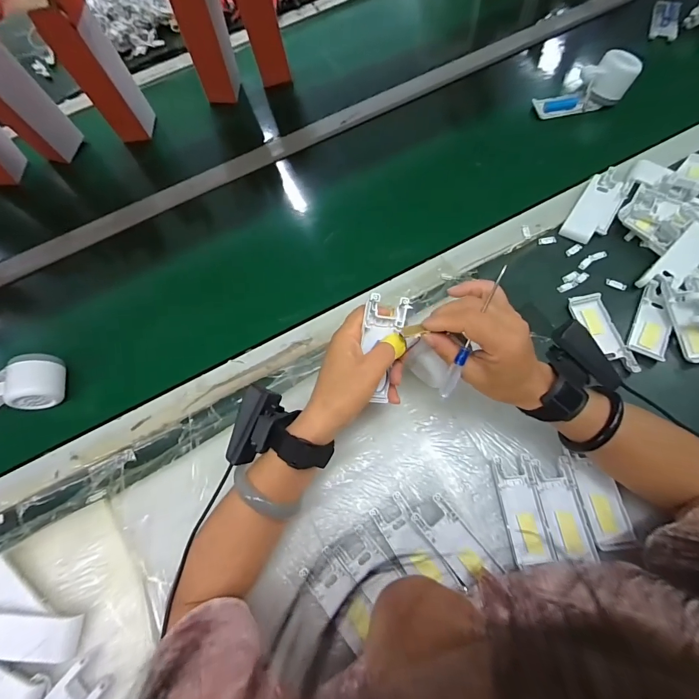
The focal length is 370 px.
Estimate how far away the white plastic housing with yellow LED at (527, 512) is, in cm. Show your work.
Endpoints: (498, 459), (527, 566)
Actual size ~ 11.4 cm
Size in the image = sqrt((527 - 498)**2 + (566 - 459)**2) = 111 px
Distance from the camera = focal length * actual size / size in the image = 370 * 11.4 / 111 = 38.0 cm
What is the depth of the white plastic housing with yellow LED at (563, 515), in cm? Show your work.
Endpoints: (537, 459), (570, 559)
Actual size ~ 10.8 cm
Size in the image = sqrt((570 - 537)**2 + (559 - 459)**2) = 105 px
Distance from the camera = focal length * actual size / size in the image = 370 * 10.8 / 105 = 38.1 cm
